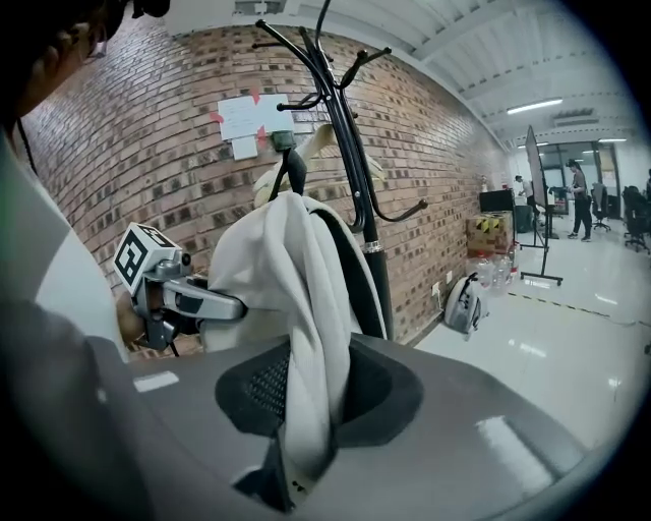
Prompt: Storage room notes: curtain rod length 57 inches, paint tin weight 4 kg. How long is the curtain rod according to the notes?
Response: 57 inches

Prompt: What distance is the rack at x=346, y=153 from the camera at? Use a full sentence.
Response: The camera sees the rack at x=346, y=153 at a depth of 28.9 cm.

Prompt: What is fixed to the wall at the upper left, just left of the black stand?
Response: Sheets of white paper

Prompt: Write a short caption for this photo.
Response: Gripper by a coat stand with a pale garment

Prompt: distance between the spot at x=222, y=193 and the rack at x=346, y=153? Use a full sentence.
Response: The vector from the spot at x=222, y=193 to the rack at x=346, y=153 has a length of 45.4 cm.

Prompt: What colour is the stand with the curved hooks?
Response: Black

